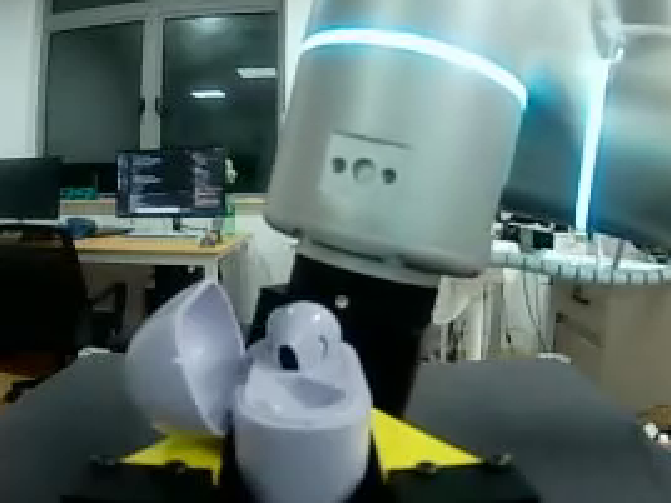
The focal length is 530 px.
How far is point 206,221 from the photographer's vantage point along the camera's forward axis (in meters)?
2.565

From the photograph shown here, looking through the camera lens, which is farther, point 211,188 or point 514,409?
point 211,188

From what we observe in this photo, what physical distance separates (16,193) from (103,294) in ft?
3.652

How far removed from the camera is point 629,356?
1377 mm

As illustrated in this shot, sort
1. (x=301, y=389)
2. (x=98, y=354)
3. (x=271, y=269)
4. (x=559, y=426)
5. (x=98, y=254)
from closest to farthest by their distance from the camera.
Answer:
(x=301, y=389) < (x=559, y=426) < (x=98, y=354) < (x=98, y=254) < (x=271, y=269)

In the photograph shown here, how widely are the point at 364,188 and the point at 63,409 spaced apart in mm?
491

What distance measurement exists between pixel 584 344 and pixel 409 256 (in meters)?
1.584

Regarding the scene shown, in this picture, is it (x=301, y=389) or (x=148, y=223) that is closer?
(x=301, y=389)

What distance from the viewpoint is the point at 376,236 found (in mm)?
174

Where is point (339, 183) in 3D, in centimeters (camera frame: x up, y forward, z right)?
(2.3, 17.7, 0.1)

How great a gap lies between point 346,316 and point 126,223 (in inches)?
103.37

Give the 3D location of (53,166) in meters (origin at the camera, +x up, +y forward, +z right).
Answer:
(0.443, 2.515, -1.507)

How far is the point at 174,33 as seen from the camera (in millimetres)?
2928

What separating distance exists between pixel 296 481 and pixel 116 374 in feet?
2.039

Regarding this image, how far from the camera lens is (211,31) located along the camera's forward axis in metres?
2.918

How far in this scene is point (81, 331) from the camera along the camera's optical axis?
5.814 feet

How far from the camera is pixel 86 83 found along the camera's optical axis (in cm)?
299.1

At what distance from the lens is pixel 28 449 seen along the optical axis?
16.02 inches

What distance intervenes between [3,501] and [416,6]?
431 mm

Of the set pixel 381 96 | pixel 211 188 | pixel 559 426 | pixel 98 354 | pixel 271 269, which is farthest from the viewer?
pixel 271 269

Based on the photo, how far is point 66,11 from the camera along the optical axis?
2909 mm

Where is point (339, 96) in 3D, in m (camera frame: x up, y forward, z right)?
(0.054, 0.179, 0.002)

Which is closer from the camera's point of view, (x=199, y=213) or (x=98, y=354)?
(x=98, y=354)
